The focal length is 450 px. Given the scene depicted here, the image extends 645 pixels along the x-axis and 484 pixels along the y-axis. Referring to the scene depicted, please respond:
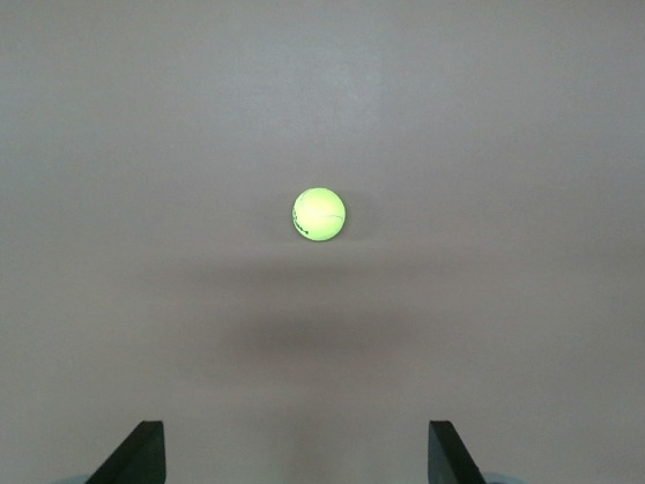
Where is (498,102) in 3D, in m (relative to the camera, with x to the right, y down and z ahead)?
(0.221, -0.175, 0.563)

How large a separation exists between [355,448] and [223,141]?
1.564 feet

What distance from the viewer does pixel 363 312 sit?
61.6 centimetres

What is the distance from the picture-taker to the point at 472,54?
0.553 meters

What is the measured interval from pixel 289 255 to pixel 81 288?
0.953 ft

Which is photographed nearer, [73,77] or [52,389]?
[73,77]

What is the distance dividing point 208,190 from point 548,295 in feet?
1.576

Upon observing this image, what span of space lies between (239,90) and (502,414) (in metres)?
0.578

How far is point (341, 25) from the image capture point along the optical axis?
1.800 ft

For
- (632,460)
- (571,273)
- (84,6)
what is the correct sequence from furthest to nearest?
(632,460) > (571,273) > (84,6)

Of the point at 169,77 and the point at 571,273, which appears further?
the point at 571,273

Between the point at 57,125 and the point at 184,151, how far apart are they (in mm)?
164

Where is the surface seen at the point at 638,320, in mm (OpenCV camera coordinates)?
(442, 110, 614)

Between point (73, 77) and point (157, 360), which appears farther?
point (157, 360)

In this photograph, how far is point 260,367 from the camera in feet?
2.074

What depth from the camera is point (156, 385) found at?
2.093 ft

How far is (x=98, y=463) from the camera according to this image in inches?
26.06

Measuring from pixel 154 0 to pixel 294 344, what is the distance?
47.0 cm

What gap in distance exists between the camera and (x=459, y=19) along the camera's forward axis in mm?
546

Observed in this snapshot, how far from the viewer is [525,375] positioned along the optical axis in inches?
24.83

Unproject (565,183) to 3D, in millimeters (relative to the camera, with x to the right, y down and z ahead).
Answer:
(317, -76, 580)

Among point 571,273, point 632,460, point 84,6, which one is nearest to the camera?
point 84,6

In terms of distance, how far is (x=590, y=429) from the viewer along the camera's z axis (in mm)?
645
